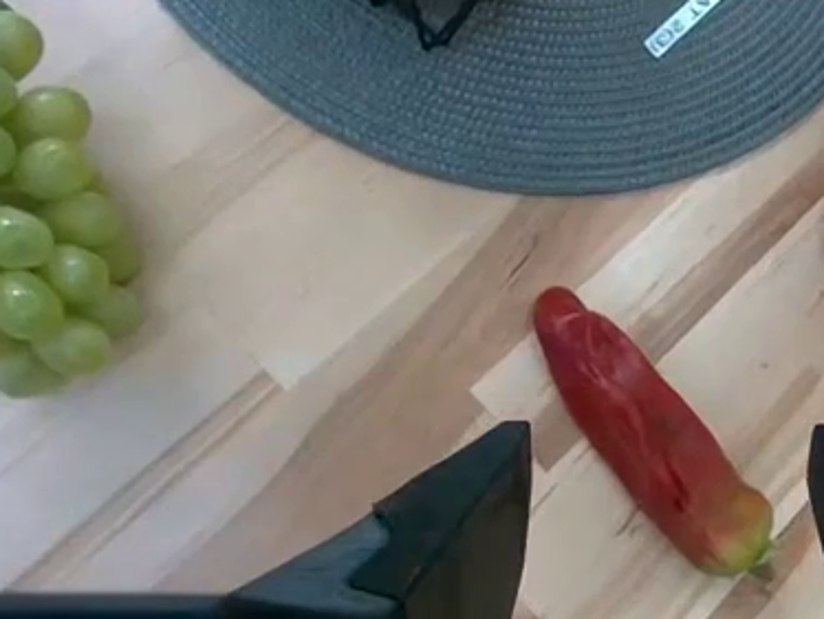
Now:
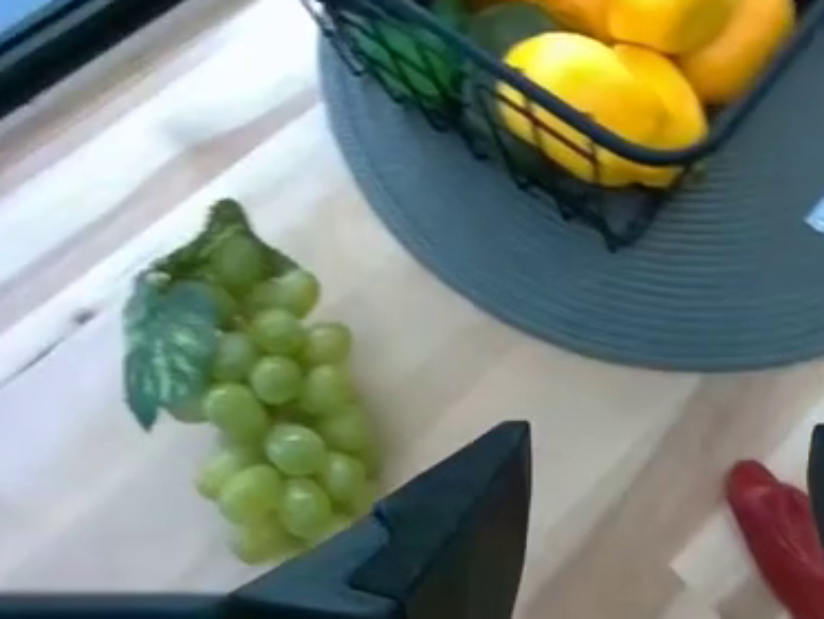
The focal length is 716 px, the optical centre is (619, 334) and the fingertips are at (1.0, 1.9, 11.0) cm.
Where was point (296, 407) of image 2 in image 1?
[10, 186]
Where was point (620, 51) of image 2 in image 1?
out of view
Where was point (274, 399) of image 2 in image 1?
out of view
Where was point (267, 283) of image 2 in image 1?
out of view
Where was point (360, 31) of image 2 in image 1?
out of view
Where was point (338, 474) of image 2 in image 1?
[71, 271]
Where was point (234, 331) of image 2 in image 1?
out of view
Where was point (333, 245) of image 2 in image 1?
[71, 1]
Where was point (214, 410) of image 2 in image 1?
out of view
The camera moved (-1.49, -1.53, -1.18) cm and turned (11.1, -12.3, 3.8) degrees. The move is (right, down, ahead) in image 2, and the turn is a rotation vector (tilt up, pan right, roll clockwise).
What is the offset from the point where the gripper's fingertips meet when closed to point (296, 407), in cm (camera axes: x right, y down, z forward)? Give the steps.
In image 1: (10, 186)
Lens distortion: too large to triangulate
Estimated depth ≈ 25.5 cm
Right of the camera = (x - centre x) × depth / focal length = (296 - 619) × 25.5 / 716 = -11.5 cm
Down from the camera = (y - centre y) × depth / focal length = (407 - 334) × 25.5 / 716 = 2.6 cm
From the fingertips = (right, down, depth) - fingertips = (-11.5, 2.6, 25.5) - (1.0, 1.9, 11.0) = (-12.5, 0.7, 14.5) cm
If I closed now, would that point be between the fingertips? no
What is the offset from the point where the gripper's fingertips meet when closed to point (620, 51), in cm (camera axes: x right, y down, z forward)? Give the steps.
In image 1: out of view, so can't triangulate
Estimated depth ≈ 28.6 cm
Right of the camera = (x - centre x) × depth / focal length = (620 - 619) × 28.6 / 716 = 0.0 cm
Down from the camera = (y - centre y) × depth / focal length = (51 - 334) × 28.6 / 716 = -11.3 cm
From the fingertips = (right, down, depth) - fingertips = (0.0, -11.3, 28.6) - (1.0, 1.9, 11.0) = (-1.0, -13.2, 17.6) cm
If I closed now, would that point be between the fingertips? no
